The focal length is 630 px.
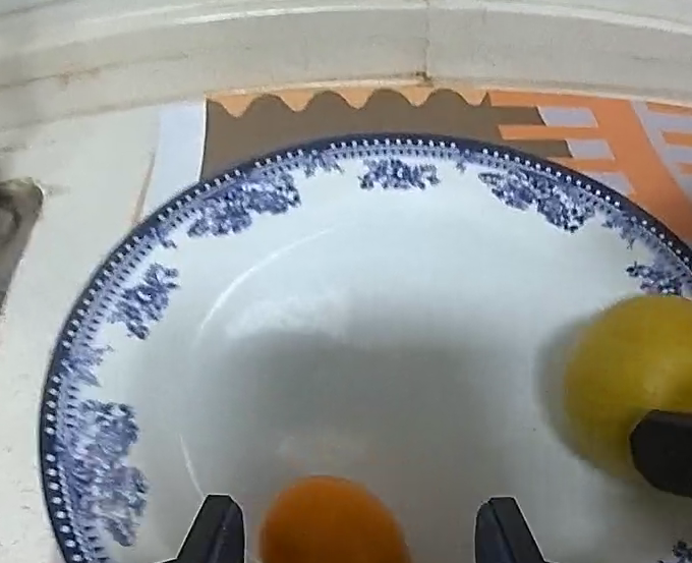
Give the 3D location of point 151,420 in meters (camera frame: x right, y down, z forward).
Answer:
(-0.053, 0.037, 0.162)

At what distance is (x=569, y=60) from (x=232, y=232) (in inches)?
8.23

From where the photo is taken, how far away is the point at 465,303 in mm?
196

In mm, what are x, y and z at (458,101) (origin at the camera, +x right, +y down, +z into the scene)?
(52, -86, 285)

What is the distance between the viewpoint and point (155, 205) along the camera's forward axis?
24.4 centimetres

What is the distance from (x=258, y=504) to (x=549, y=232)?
0.138 meters

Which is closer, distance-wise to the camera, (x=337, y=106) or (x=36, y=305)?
(x=36, y=305)

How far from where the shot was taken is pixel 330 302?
7.72 inches

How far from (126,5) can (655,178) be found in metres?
0.264

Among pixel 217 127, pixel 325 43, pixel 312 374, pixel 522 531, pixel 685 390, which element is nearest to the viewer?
pixel 522 531

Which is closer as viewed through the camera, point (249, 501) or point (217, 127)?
point (249, 501)

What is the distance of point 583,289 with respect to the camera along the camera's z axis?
199 mm

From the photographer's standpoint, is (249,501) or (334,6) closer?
(249,501)

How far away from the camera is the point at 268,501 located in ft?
0.489

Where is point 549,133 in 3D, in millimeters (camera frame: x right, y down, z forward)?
(93, -70, 275)

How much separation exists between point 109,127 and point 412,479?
0.227m

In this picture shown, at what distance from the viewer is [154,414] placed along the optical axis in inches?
6.45

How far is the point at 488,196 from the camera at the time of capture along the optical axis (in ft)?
0.749

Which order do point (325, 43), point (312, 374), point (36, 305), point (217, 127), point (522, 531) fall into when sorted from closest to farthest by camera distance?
point (522, 531) < point (312, 374) < point (36, 305) < point (217, 127) < point (325, 43)

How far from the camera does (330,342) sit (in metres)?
0.185

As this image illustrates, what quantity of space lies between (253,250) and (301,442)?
7.5cm

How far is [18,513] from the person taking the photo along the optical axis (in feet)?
0.490

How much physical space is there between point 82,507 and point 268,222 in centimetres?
11.7
